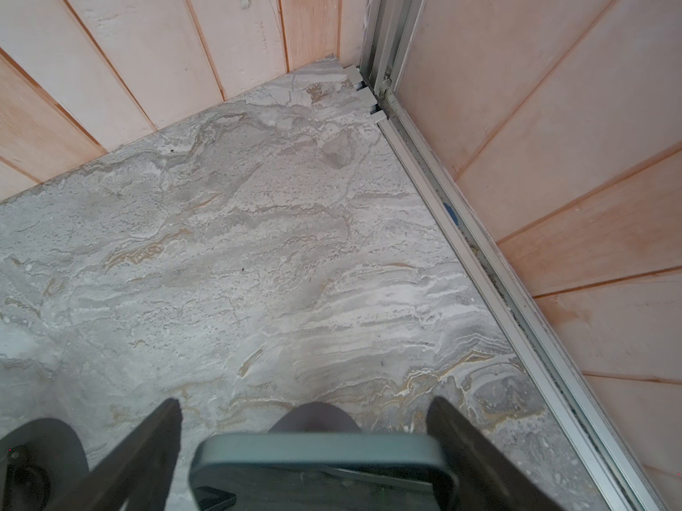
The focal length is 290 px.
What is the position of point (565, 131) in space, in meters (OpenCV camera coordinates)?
(0.143, -0.075, 0.205)

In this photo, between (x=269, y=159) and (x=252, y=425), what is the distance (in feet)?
0.660

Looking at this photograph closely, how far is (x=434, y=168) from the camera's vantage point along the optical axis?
31.5 centimetres

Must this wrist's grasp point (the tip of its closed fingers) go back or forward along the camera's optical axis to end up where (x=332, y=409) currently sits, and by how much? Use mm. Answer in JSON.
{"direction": "forward", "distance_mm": 114}

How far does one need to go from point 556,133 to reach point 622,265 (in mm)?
91

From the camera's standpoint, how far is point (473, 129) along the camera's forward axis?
0.875 ft

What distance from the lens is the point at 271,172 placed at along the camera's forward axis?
0.247m

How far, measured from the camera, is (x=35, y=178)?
22.2cm

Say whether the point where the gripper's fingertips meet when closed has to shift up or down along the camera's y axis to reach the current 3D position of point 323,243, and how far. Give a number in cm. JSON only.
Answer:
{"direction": "up", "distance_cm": 5.8}

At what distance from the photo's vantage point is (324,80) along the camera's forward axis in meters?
0.274

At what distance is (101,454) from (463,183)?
0.376 m

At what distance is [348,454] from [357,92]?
11.83 inches

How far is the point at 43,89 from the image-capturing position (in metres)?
0.175

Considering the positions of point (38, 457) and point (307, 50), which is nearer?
point (38, 457)

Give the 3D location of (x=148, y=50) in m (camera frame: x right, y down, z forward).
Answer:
(-0.143, -0.144, 0.192)

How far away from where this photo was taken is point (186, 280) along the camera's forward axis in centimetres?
21.9

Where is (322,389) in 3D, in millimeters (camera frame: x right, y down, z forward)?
(-15, 91, 211)

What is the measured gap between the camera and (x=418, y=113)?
0.318 m

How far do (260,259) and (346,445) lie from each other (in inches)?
6.80

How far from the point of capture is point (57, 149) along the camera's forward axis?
214 millimetres

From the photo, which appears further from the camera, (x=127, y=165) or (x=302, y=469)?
(x=127, y=165)

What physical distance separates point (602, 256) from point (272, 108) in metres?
0.278

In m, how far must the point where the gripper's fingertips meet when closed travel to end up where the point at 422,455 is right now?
0.038

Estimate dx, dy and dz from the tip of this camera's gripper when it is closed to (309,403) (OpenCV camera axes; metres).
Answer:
(-0.010, 0.052, 0.113)

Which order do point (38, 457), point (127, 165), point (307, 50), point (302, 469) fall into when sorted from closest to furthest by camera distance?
1. point (302, 469)
2. point (38, 457)
3. point (127, 165)
4. point (307, 50)

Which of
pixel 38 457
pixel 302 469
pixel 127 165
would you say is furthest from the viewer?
pixel 127 165

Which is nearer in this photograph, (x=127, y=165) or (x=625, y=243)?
(x=625, y=243)
